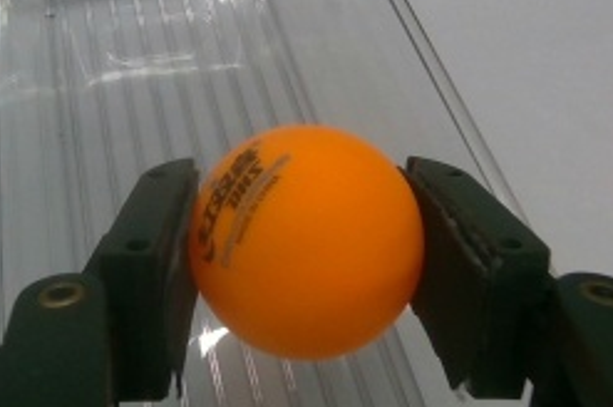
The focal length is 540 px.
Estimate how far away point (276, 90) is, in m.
0.208
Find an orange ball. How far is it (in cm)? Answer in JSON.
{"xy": [304, 219], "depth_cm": 7.4}
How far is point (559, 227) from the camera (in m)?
0.188
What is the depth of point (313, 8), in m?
0.232
